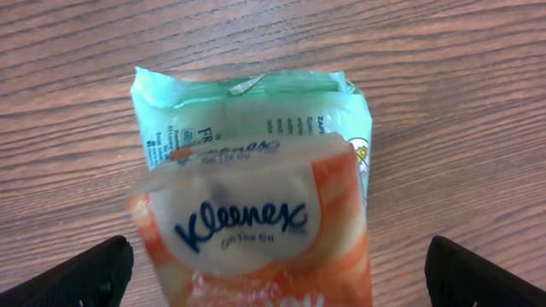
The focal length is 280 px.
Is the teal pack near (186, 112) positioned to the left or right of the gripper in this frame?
Left

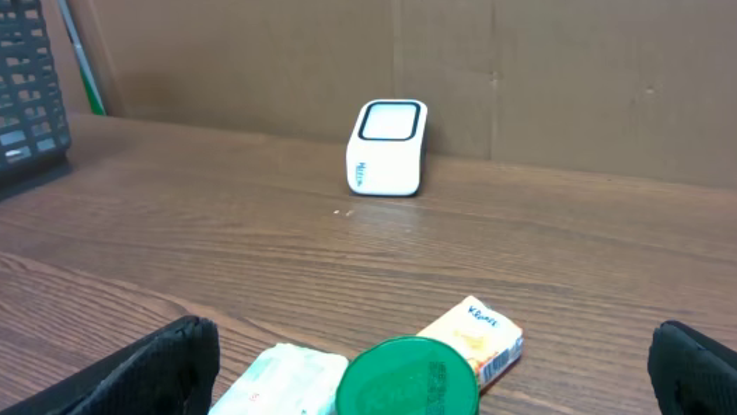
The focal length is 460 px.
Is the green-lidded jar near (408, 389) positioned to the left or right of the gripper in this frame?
Left

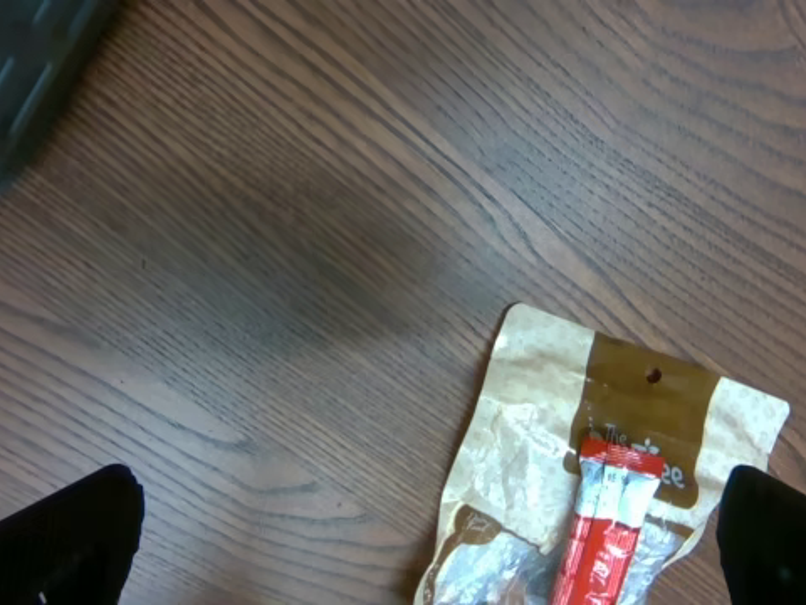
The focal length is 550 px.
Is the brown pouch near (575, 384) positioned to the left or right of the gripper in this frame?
Right

